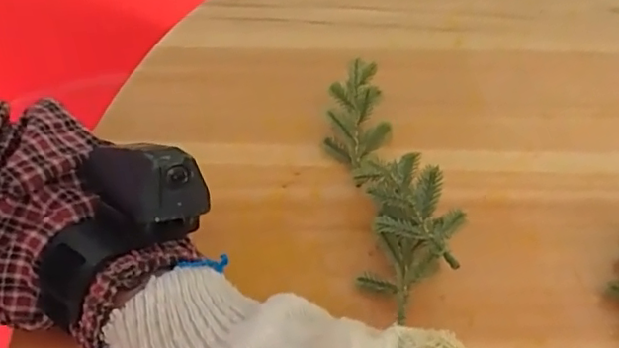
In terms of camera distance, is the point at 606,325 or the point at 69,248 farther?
the point at 606,325

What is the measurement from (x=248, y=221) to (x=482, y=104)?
0.640ft

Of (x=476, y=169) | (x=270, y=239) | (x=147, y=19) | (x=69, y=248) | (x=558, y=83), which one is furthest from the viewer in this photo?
(x=147, y=19)

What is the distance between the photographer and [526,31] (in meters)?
0.497

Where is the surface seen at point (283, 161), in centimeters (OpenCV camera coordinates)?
(-1.7, -0.8, 38.3)

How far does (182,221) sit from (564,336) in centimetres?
19.4

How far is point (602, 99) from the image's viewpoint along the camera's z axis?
42.9 centimetres

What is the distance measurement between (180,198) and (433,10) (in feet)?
1.160

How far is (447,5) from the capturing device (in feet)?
1.741

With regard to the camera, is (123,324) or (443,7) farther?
(443,7)

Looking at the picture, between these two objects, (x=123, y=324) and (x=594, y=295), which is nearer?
(x=123, y=324)

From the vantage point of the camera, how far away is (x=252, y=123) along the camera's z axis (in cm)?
41.2

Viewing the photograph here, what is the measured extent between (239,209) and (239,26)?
217mm

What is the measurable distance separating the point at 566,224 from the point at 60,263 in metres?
0.273

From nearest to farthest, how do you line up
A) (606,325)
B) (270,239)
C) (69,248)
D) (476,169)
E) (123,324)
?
(123,324) < (69,248) < (606,325) < (270,239) < (476,169)

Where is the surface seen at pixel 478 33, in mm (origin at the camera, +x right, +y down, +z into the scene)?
(140, -117, 493)

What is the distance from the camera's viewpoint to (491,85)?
0.440 metres

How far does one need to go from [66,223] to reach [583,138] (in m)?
0.323

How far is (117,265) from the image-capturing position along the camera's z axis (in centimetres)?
24.3

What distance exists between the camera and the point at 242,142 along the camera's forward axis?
1.303 feet

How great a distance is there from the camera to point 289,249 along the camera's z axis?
0.333 m

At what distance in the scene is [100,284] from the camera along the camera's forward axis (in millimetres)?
238

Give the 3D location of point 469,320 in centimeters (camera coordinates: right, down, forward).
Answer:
(8.0, 7.4, 29.8)
